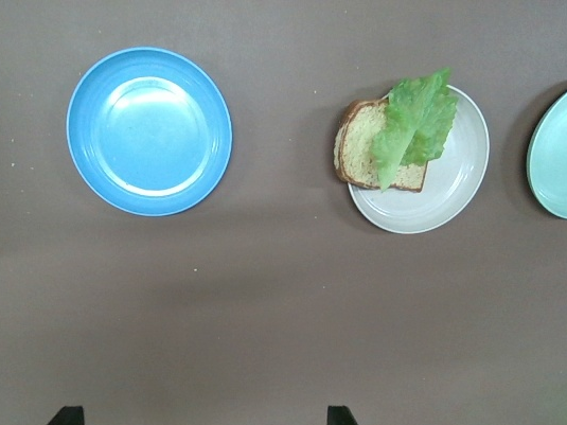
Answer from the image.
Operator: I'm curious how wide the blue plate @ (151, 127) is. Measure in mm. Reply in plain English.
Robot: Best guess: 199 mm.
Operator: From where the camera stands, is the green lettuce leaf or the mint green plate @ (549, 147) closer? Reply in plain English.
Robot: It looks like the green lettuce leaf is nearer.
Operator: Please give distance of the blue plate @ (151, 127) from the bread slice @ (362, 121). Measure in mm. Reply in plain English.
Robot: It's about 260 mm.
